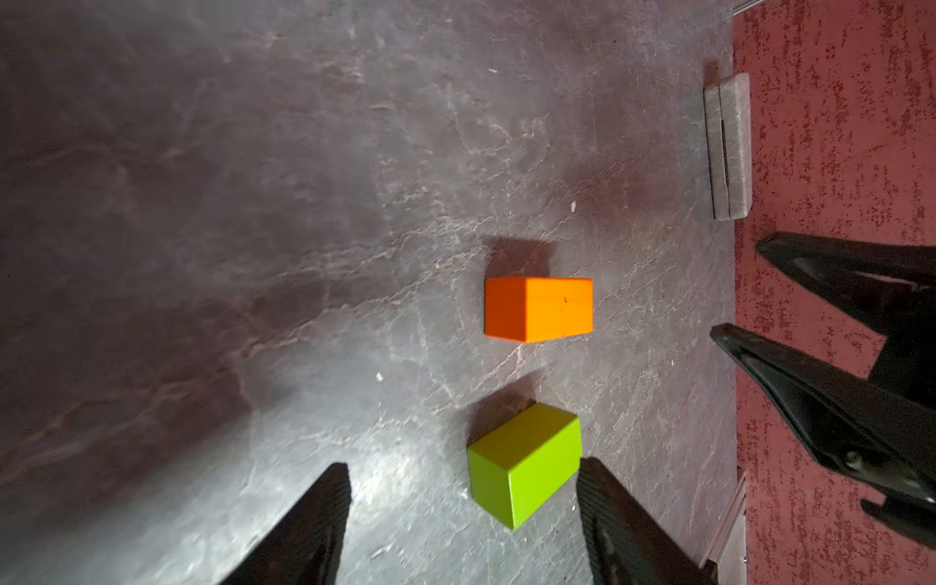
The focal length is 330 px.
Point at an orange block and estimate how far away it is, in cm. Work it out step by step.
Pixel: (539, 309)
Edge pixels: (538, 342), (539, 277)
Span in pixels = √((539 − 538)² + (342 − 277)²) = 65 px
True span ≈ 3.0 cm
Distance = focal length × true span ÷ span in pixels = 330 × 3.0 ÷ 65 = 15.2 cm
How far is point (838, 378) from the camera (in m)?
0.117
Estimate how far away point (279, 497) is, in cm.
11.6
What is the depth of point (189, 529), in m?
0.100
